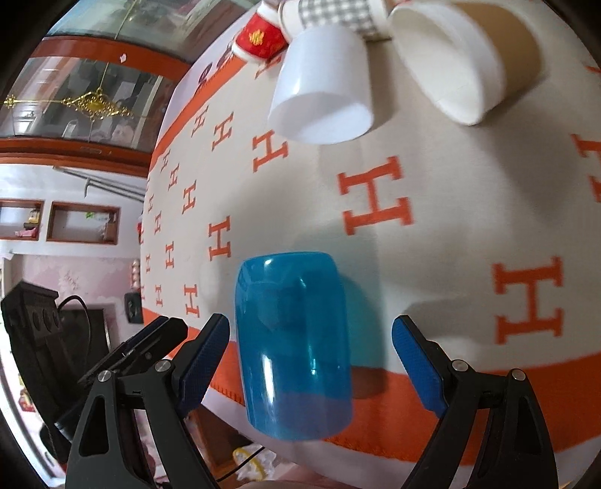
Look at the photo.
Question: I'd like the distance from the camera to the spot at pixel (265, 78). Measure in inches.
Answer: 8.5 in

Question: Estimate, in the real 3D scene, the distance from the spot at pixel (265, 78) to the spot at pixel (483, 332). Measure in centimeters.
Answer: 32.3 cm

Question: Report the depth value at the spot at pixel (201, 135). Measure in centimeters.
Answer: 30.5 cm

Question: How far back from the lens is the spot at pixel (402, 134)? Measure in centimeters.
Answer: 12.5 cm

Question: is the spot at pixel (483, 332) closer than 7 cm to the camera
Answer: no

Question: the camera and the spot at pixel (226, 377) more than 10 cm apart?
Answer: yes

